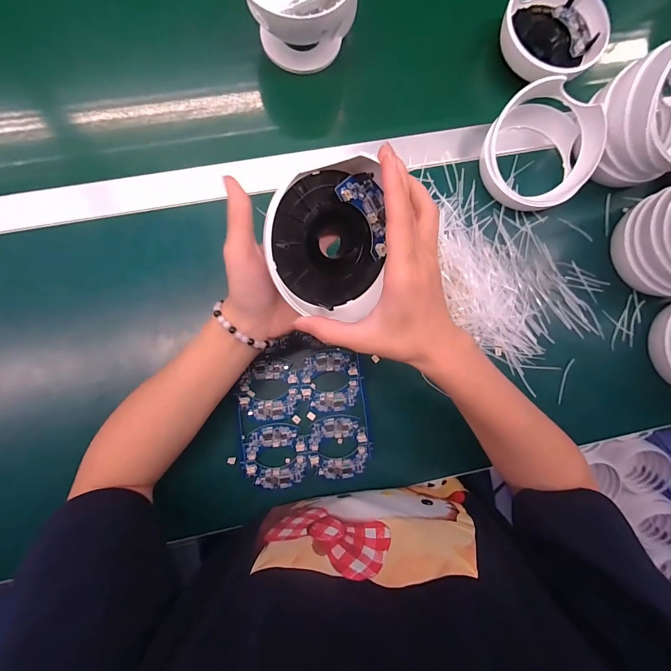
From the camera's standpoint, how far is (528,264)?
1.268 feet

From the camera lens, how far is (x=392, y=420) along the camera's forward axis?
37.3cm

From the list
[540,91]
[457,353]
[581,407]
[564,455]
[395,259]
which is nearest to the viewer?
[395,259]

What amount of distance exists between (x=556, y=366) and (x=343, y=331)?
0.289m

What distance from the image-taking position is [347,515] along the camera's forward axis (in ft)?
0.906

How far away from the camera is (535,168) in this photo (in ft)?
1.370

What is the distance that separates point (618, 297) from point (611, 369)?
0.278 ft

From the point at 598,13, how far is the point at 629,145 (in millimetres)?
182

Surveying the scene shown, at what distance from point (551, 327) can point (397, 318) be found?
0.258m

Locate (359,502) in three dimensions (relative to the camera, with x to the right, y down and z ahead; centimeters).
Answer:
(2.1, 14.7, 29.3)

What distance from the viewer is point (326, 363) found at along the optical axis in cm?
35.8

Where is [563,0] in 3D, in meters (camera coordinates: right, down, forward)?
(0.265, -0.390, 0.389)

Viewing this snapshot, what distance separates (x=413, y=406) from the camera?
14.72 inches

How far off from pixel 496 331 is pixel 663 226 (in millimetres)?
179

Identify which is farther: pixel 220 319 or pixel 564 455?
pixel 564 455

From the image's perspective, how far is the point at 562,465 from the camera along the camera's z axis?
10.88 inches

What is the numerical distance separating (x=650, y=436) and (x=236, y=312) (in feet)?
3.233

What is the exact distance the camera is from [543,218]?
391 mm

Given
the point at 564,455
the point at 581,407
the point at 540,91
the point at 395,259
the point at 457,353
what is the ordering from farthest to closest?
the point at 581,407, the point at 540,91, the point at 564,455, the point at 457,353, the point at 395,259

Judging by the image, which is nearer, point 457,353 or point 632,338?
point 457,353

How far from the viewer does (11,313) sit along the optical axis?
0.357 meters

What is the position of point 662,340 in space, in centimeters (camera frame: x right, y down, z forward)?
(36.2, 0.6, 37.0)

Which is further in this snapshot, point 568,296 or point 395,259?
point 568,296
